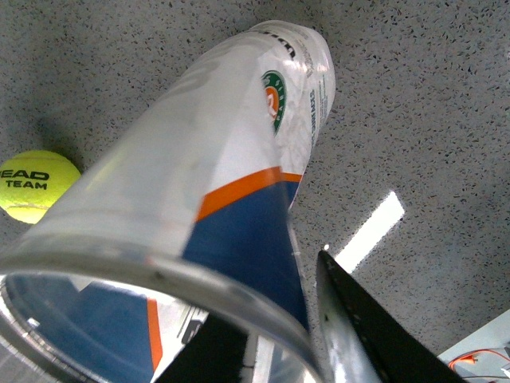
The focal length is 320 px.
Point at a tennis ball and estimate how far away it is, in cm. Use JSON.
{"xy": [36, 177], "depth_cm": 26.2}
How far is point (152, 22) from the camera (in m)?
0.233
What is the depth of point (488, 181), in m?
0.246
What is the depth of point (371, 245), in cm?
29.5
